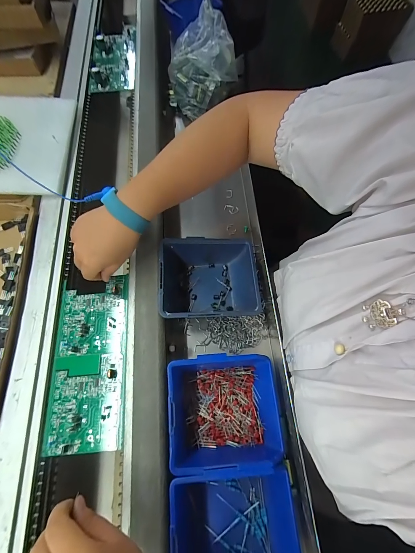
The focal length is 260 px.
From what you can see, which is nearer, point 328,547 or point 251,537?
point 251,537

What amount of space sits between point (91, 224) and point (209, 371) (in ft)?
0.822

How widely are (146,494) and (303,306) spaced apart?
0.856ft

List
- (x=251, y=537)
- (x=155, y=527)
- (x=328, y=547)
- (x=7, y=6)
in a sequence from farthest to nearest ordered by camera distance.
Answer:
1. (x=7, y=6)
2. (x=328, y=547)
3. (x=251, y=537)
4. (x=155, y=527)

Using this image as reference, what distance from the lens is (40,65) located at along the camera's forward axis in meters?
0.560

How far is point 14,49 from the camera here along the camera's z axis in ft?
1.720

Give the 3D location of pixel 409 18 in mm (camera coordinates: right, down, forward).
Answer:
(1257, -1608, 1593)

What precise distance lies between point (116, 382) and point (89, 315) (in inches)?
3.91

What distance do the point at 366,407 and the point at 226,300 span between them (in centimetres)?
22.9

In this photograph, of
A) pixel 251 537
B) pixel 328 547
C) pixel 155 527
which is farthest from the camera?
pixel 328 547

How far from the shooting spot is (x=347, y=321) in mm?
236

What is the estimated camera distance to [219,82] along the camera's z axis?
0.478m

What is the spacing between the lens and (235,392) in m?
0.349

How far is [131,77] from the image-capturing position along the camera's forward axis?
0.551 metres

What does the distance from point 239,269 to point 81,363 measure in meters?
0.260

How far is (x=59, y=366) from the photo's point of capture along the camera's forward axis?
13.16 inches

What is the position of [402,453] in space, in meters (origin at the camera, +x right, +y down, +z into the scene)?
(0.135, 0.122, 0.177)

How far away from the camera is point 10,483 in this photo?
0.280m

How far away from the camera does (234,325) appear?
0.390 meters

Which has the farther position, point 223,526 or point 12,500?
point 223,526

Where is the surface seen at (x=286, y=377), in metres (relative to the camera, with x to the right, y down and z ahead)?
(0.104, 0.133, 0.335)

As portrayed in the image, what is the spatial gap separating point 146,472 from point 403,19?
253.9 centimetres

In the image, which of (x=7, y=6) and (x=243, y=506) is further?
(x=7, y=6)
